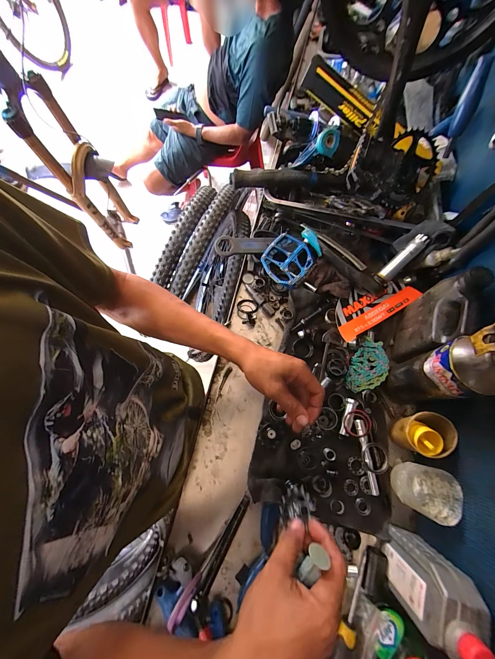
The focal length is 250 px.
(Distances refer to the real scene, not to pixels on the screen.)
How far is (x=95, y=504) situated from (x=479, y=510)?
482 mm

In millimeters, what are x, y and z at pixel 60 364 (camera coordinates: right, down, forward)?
(-154, 29, 206)

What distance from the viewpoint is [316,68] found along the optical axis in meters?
0.47

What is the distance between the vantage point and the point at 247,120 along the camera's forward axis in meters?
1.10

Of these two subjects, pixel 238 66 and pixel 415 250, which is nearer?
pixel 415 250

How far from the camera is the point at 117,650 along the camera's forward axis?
24.6 centimetres

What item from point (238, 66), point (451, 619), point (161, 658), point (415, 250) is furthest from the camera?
point (238, 66)

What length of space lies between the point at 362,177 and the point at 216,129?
3.499 feet

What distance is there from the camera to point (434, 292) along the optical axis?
0.44 meters

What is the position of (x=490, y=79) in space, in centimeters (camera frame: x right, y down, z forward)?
(51.8, -53.3, 53.0)

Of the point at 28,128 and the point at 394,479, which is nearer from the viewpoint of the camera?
the point at 394,479

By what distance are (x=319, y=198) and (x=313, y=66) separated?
230mm

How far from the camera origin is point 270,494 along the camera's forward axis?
1.466ft

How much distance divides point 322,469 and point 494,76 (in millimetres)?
887

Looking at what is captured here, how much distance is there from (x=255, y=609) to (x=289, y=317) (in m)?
0.44

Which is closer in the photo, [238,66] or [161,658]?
[161,658]

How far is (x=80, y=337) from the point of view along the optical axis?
22.7cm

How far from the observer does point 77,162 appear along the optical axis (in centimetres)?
80.9

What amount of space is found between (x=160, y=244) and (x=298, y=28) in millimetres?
1464

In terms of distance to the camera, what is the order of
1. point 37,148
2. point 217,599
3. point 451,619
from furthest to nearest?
1. point 37,148
2. point 217,599
3. point 451,619

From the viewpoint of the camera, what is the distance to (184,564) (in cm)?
41.5

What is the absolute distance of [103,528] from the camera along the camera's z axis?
23.8 cm

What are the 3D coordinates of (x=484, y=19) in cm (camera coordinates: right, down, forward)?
(25.8, -33.8, 27.1)
